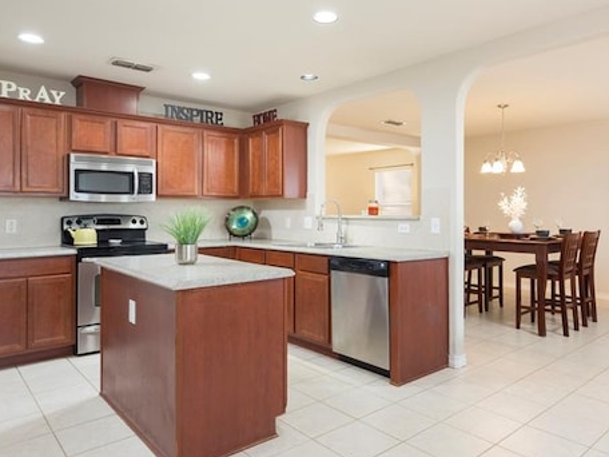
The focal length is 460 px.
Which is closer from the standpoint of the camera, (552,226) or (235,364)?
(235,364)

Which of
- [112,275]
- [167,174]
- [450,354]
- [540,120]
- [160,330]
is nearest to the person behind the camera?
[160,330]

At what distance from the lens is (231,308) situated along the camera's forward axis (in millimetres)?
2289

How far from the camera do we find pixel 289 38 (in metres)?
3.27

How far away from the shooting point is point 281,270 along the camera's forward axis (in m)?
2.49

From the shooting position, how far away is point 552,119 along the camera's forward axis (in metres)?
5.98

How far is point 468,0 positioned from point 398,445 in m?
2.50

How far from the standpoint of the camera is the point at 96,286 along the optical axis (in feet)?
13.2

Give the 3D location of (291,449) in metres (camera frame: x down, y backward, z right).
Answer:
(1.10, -2.34, -0.06)

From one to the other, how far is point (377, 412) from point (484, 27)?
2.58 m

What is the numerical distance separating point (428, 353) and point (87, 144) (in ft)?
11.4

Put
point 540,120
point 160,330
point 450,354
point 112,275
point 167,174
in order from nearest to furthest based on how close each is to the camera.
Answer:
point 160,330
point 112,275
point 450,354
point 167,174
point 540,120

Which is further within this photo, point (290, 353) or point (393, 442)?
point (290, 353)

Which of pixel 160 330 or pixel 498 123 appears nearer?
pixel 160 330

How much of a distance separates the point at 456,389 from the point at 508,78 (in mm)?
2901

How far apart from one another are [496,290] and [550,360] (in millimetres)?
2927

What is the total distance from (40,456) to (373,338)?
6.76 feet

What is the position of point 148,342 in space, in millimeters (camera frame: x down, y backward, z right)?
(578, -2410, -786)

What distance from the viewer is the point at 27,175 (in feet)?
13.2

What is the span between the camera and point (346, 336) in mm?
3574

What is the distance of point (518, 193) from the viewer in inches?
240

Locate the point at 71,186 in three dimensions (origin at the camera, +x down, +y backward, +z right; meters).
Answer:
(-0.38, -4.19, -2.06)

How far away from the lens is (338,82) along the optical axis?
4355mm
